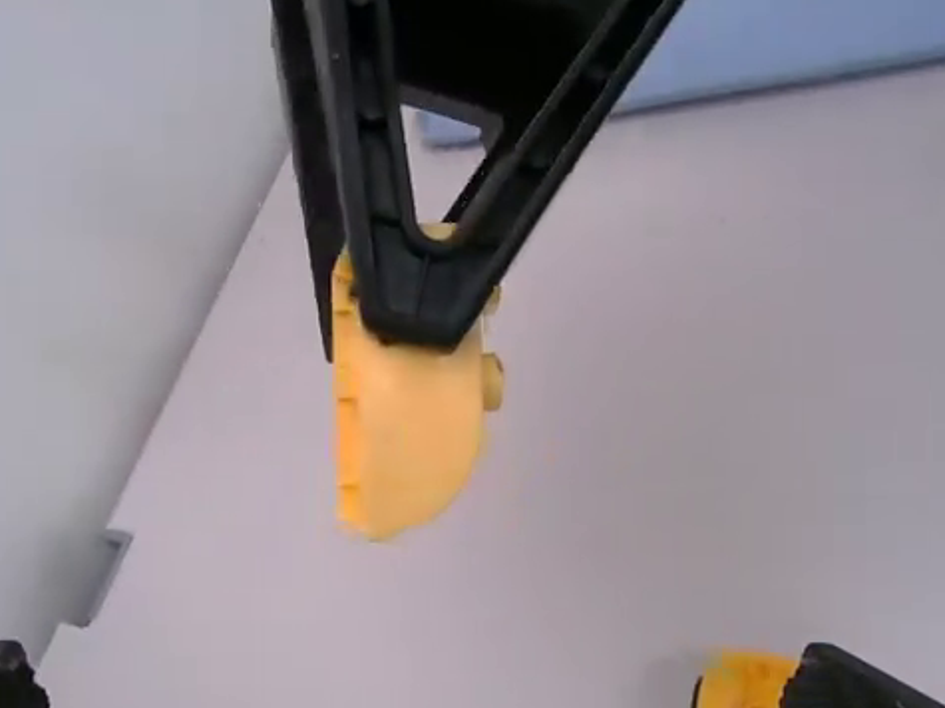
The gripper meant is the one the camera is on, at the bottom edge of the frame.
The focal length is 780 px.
In its own frame, the gripper should go toward the yellow block near 412,418 by 0 cm to the right and 2 cm up.
The yellow block near 412,418 lies ahead of the gripper tips, along the gripper axis, by 3 cm.
